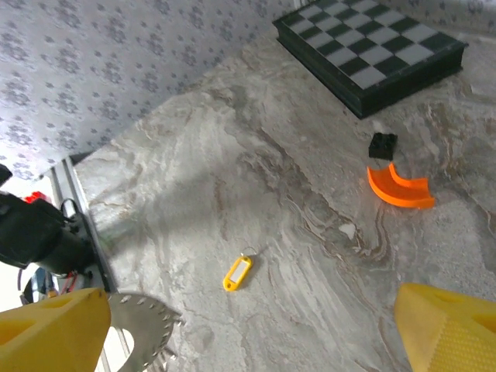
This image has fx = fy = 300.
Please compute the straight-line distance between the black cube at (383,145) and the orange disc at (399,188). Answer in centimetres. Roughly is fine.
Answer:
Approx. 7 cm.
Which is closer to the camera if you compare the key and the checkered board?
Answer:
The key.
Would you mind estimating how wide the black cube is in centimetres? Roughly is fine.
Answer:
Approx. 3 cm.
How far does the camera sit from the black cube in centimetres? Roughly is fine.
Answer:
Approx. 41 cm.
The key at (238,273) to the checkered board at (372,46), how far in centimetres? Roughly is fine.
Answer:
Approx. 43 cm.
